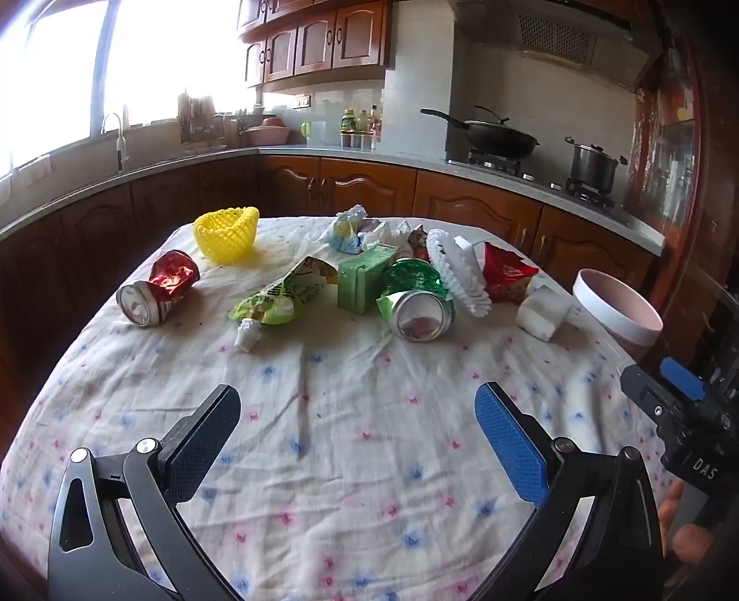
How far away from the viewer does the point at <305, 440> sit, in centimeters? about 16.3 centimeters
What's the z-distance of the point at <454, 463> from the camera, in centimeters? about 15.1 centimeters
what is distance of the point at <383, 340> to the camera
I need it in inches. about 9.8 inches
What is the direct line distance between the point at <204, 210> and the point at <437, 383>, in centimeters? about 136.9 centimeters
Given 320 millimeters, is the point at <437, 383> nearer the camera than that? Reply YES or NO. YES
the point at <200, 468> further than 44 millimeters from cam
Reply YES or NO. YES
